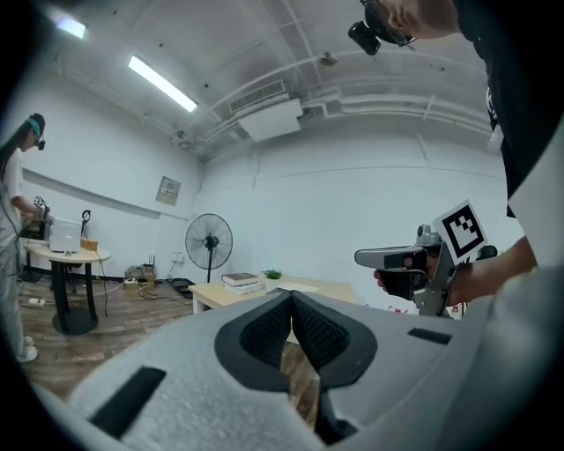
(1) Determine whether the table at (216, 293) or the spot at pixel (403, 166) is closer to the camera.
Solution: the table at (216, 293)
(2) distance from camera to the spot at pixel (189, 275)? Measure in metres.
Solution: 2.35 m
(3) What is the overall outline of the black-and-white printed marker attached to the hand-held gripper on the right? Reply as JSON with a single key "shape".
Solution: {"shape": "square"}
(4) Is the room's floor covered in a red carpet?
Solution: No, the floor has a brown wood-look surface.
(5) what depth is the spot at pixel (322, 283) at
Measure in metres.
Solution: 1.18 m
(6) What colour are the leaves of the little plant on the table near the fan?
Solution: The plant's leaves are green.
